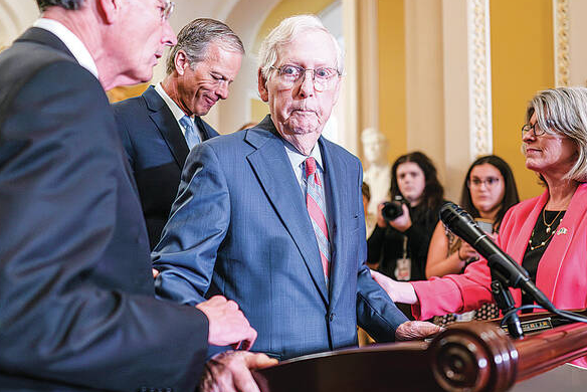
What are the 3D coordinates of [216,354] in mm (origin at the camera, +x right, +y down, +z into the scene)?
(-134, 275, 1123)

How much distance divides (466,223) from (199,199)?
24.3 inches

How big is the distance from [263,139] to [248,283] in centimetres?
37

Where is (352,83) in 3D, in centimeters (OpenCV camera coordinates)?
(56, -106, 611)

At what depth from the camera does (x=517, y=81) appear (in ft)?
13.8

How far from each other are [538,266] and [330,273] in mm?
710

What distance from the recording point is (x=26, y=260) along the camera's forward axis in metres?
0.83

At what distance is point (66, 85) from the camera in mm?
923

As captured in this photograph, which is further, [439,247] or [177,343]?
[439,247]

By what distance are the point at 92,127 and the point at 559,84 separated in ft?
11.7

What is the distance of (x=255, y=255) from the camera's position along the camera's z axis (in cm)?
149

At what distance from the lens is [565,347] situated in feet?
3.41

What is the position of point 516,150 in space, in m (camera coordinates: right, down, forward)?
(1.45, -0.30, 4.20)

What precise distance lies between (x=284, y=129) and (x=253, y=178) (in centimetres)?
19

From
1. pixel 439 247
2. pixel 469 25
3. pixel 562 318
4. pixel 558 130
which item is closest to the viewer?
pixel 562 318

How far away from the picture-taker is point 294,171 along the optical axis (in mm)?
1624

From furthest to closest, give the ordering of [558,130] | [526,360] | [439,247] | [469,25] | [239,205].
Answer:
[469,25] > [439,247] > [558,130] > [239,205] > [526,360]

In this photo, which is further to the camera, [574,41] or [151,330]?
[574,41]

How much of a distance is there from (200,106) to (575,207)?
134cm

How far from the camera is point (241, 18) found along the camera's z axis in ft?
30.4

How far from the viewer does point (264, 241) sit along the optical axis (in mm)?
1498

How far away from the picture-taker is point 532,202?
2178mm

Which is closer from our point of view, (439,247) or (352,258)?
(352,258)
